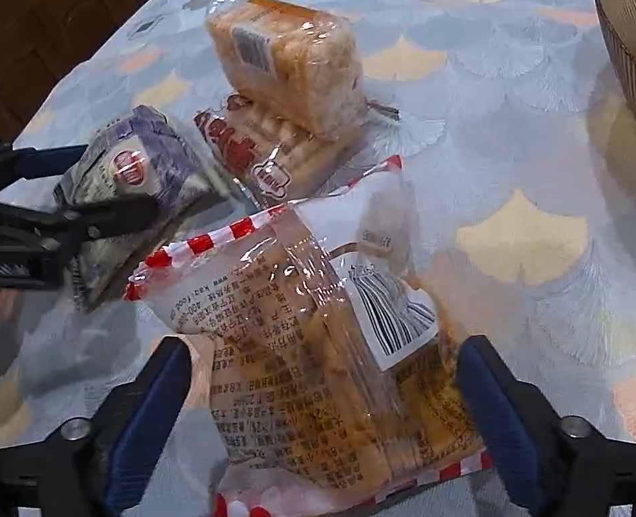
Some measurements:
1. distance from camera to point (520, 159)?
18 centimeters
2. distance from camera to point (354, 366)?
11 centimeters
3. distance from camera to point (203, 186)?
20 centimeters
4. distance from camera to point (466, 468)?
12 centimeters
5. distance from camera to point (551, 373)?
13 centimeters
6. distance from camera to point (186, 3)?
47 centimeters
